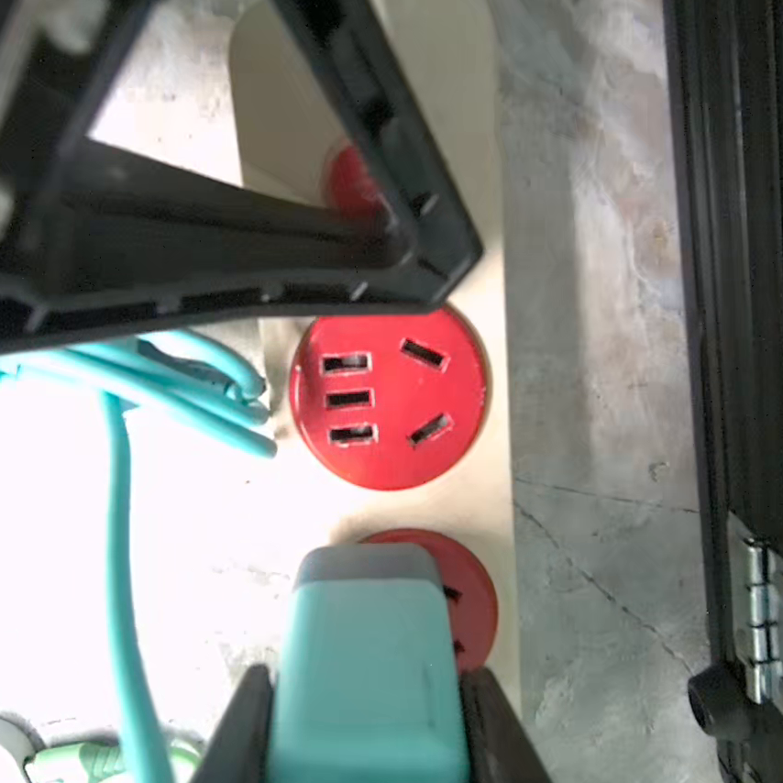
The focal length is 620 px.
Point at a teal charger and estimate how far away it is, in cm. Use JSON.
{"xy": [367, 751], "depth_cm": 7.2}
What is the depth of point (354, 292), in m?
0.095
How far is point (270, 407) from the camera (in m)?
0.118
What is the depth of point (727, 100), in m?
0.107
